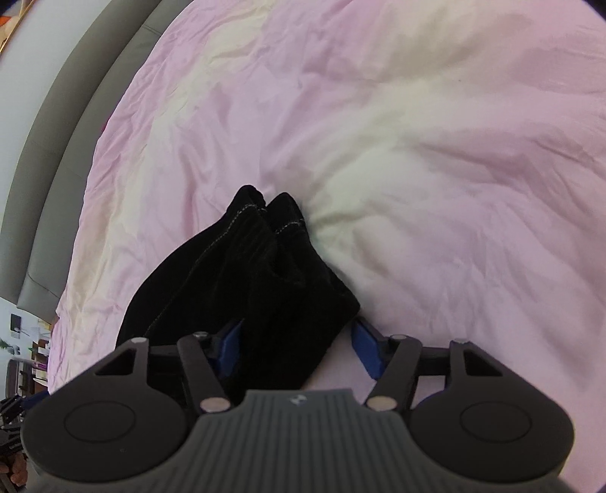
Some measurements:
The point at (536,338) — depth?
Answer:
Somewhere near 83 millimetres.
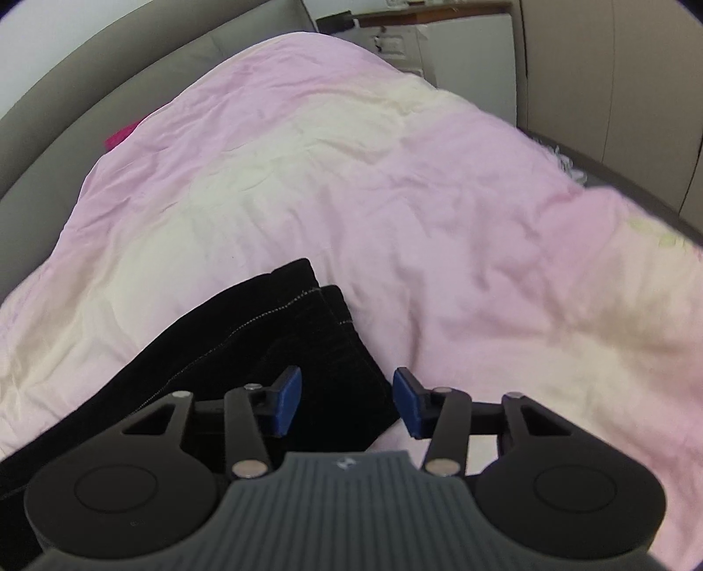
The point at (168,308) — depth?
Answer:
Somewhere near 319 millimetres.
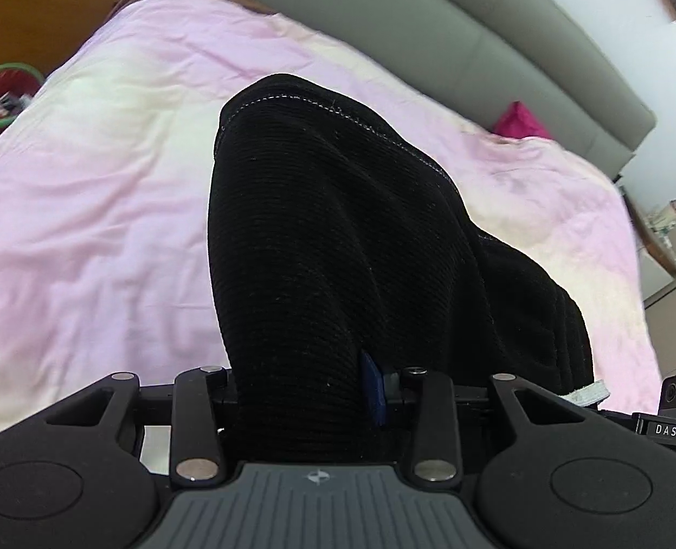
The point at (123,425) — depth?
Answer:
Somewhere near 72 millimetres.
